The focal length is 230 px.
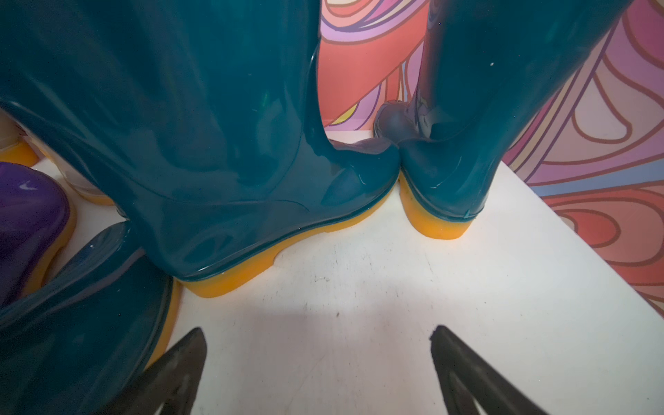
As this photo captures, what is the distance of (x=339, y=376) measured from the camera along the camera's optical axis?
5.92 inches

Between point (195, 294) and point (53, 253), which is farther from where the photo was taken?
point (53, 253)

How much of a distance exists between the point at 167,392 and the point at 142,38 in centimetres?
11.1

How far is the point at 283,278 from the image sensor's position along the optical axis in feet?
0.651

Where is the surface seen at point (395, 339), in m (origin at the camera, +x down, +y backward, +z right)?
(0.088, -0.165, 0.053)

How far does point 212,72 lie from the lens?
0.343 feet

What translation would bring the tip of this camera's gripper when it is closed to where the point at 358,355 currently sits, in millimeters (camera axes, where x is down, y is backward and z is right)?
(44, -64, 25)

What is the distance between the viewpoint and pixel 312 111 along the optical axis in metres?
0.156

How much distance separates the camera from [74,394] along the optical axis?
113 millimetres

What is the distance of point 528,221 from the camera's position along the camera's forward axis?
0.797 feet

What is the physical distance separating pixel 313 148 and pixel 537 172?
1.195ft

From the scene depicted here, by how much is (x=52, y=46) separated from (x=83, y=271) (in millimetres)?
134

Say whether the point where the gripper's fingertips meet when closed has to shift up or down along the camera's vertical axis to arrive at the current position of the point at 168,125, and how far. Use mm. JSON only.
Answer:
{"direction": "up", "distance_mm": 86}

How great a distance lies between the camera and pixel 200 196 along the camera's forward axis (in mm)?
137

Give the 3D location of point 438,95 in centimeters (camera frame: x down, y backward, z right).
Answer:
(-8.8, -19.5, 9.9)

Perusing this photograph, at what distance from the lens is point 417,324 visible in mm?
172

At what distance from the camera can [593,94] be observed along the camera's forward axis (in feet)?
0.888

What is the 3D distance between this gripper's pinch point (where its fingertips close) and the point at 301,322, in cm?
8.5

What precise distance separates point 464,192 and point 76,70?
23.4cm

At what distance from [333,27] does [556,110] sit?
0.322 m

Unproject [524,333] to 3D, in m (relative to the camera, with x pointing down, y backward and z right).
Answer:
(0.085, -0.168, 0.148)

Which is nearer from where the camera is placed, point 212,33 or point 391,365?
point 212,33

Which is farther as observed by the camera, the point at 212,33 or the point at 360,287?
the point at 360,287

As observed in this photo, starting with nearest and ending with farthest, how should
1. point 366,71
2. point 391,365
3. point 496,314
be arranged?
point 391,365 → point 496,314 → point 366,71

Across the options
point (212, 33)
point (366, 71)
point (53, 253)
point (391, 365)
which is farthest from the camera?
point (366, 71)

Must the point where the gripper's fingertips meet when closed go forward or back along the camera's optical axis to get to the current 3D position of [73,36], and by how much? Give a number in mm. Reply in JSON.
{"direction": "back", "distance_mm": 17}

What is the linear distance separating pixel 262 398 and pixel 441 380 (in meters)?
0.109
